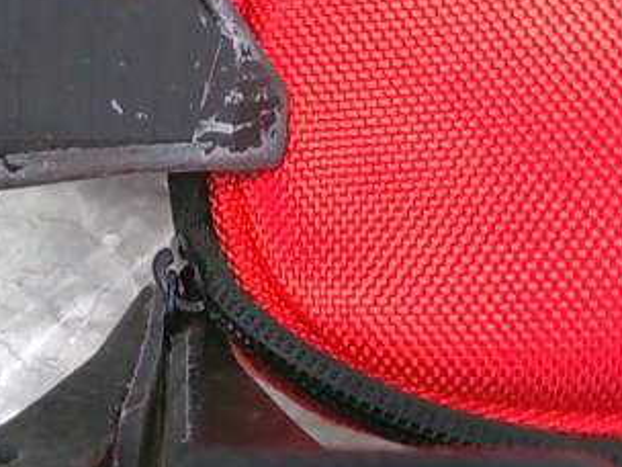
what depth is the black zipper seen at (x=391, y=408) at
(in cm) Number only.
11.3
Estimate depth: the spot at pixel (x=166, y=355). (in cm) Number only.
10.9
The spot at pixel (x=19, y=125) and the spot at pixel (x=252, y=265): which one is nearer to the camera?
spot at pixel (x=19, y=125)
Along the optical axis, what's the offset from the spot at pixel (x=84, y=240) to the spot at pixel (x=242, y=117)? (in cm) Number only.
-8.7
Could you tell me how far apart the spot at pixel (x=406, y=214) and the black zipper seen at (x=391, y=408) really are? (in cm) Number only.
2.7
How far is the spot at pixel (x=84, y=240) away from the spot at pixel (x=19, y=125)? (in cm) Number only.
11.8
